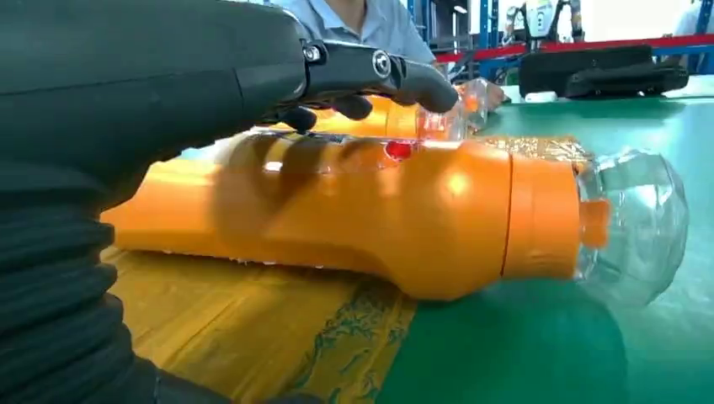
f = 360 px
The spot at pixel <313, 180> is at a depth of 16.5 cm.
